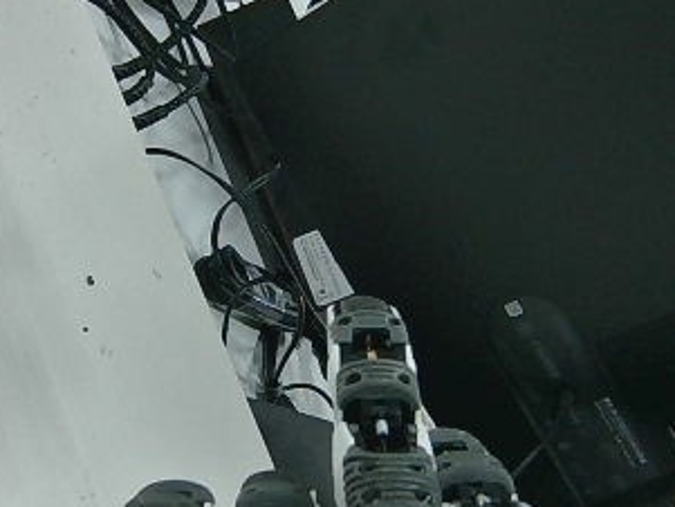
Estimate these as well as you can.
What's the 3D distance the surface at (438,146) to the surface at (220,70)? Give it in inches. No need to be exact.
About 5 inches apart.

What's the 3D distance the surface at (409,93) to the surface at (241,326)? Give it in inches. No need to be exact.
About 6 inches apart.

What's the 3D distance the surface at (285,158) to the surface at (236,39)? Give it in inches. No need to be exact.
About 5 inches apart.

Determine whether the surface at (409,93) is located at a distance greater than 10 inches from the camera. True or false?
True

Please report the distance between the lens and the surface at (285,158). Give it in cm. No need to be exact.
58 centimetres.

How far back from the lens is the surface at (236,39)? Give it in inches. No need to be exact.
Estimated at 26 inches.

